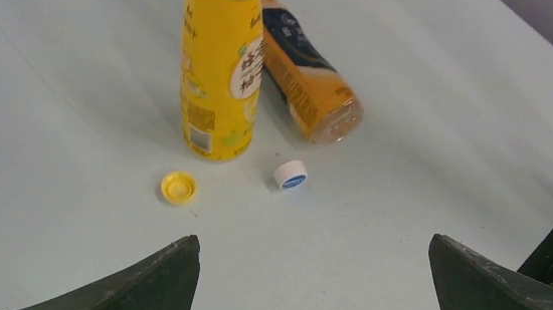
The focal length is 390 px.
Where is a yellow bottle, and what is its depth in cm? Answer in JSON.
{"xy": [222, 54], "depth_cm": 27.4}
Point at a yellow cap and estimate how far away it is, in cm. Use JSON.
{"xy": [178, 184], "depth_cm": 35.9}
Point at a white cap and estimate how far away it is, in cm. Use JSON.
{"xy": [290, 175], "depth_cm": 36.7}
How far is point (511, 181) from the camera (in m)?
0.470
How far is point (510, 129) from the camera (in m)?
0.512
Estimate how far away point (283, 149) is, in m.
0.408
